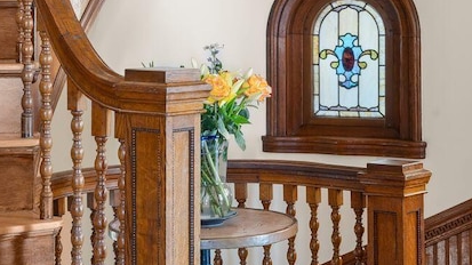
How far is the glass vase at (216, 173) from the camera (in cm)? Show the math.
Edges: (216, 132), (216, 224)
Physical span ≈ 28.0 cm
Span in pixels = 224 − 132 = 92 px
Focal length ≈ 1020 px
Depth = focal length × physical span / span in pixels = 1020 × 28.0 / 92 = 310.4 cm
